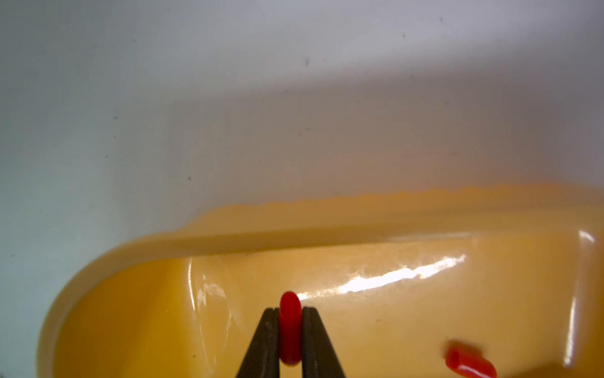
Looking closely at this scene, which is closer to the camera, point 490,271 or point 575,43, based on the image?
point 575,43

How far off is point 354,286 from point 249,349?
7.6 centimetres

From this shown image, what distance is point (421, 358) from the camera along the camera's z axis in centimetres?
14.5

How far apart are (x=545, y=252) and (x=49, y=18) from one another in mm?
262

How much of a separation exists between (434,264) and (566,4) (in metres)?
0.120

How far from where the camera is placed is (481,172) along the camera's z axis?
0.390ft

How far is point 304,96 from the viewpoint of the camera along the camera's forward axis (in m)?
0.109

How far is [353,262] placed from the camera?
13.1 centimetres

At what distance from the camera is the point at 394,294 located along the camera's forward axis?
135mm

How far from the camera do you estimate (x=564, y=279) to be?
0.434 ft

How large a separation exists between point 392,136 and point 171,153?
0.107m

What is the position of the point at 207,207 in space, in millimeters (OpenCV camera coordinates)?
(-50, 9, 123)

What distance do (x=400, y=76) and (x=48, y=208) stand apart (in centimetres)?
18.8

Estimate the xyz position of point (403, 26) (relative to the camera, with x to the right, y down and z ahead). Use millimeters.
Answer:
(43, -65, 103)

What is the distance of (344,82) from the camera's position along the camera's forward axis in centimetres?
10.8

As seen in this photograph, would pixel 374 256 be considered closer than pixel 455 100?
No

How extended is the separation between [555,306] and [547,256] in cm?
3.0

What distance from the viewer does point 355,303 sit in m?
0.136

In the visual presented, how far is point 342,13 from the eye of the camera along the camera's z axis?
0.333 ft

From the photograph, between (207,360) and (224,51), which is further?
(207,360)

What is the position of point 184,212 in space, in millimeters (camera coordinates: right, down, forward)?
(-62, 12, 124)
